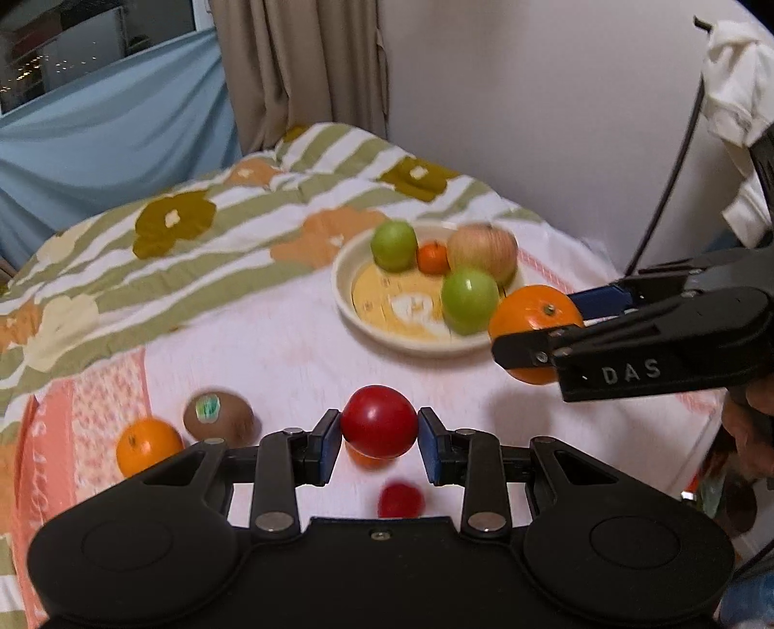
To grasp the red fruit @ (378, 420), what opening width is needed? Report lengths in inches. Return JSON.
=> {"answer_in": 1.2}
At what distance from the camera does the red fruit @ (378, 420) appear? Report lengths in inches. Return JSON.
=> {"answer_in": 5.4}
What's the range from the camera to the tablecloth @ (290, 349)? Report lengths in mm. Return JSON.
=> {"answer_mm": 335}
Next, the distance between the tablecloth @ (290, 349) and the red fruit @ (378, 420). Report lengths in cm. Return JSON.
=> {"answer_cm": 21.7}
